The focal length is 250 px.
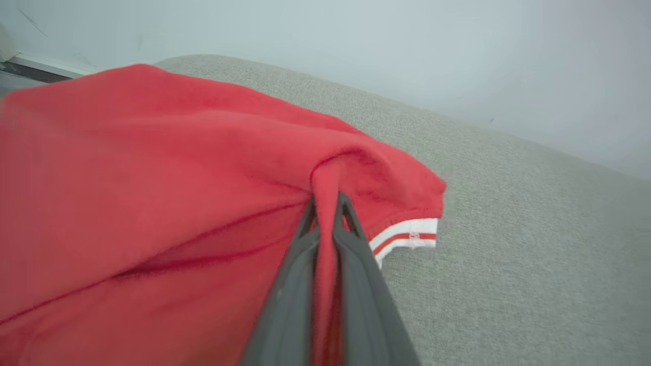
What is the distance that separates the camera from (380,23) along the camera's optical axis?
0.374 metres

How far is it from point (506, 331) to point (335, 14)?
16.98 inches

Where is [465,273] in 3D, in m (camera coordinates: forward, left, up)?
(0.133, -0.076, -0.044)

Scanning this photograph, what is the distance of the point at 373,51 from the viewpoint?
1.345 ft

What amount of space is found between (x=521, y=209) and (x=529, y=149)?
0.104m

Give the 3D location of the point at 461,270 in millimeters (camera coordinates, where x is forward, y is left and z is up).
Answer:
(134, -74, -42)

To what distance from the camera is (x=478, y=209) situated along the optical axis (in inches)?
6.36

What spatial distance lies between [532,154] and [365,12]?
0.997 feet

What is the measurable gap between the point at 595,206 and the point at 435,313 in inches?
8.75

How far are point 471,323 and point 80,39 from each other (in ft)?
2.403

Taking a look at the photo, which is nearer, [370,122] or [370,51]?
[370,122]

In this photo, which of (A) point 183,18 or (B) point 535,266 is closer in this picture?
(B) point 535,266

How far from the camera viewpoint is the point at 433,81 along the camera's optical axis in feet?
1.438

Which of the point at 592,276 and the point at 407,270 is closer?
the point at 407,270

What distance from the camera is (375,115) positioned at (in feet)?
0.630

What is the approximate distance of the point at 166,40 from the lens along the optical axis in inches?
16.76

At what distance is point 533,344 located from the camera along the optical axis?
123 mm

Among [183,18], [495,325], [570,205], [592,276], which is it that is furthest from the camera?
[183,18]

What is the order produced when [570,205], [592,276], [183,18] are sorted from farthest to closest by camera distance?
[183,18] > [570,205] > [592,276]

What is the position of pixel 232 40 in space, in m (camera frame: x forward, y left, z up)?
(0.415, 0.161, 0.263)

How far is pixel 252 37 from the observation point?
409 millimetres

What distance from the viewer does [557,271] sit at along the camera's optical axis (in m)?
0.153

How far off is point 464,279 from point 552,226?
0.346 ft
